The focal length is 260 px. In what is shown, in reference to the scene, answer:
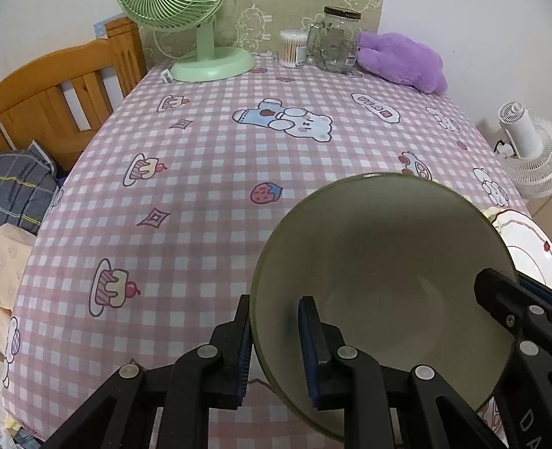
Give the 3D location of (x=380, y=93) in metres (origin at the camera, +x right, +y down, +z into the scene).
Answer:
(0.200, -0.254, 0.422)

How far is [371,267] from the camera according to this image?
0.450 feet

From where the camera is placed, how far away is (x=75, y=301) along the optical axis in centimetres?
17.4

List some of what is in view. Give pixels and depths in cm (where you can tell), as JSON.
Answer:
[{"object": "purple plush", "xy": [402, 57], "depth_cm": 41.6}, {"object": "glass jar", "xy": [337, 40]}, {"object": "white plate", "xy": [532, 253]}, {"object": "pink checked tablecloth", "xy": [230, 160], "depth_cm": 27.8}, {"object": "green fan", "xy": [184, 5]}, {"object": "green bowl", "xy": [377, 257], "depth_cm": 13.6}]

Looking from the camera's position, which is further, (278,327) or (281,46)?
(281,46)

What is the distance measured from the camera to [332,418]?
73 millimetres

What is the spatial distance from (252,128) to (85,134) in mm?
679

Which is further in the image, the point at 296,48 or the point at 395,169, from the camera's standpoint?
the point at 296,48

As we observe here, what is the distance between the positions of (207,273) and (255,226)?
0.060 meters

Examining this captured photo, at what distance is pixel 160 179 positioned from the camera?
258 millimetres

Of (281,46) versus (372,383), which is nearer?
(372,383)

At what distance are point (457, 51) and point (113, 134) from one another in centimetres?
79.6

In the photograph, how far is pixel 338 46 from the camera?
0.404 m

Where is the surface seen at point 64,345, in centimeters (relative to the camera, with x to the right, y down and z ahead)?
(-18.4, 10.2, 14.9)

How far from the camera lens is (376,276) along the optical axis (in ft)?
0.451

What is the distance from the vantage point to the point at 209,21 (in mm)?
354

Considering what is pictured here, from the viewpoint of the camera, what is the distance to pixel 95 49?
406 mm

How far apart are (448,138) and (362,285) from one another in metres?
0.379
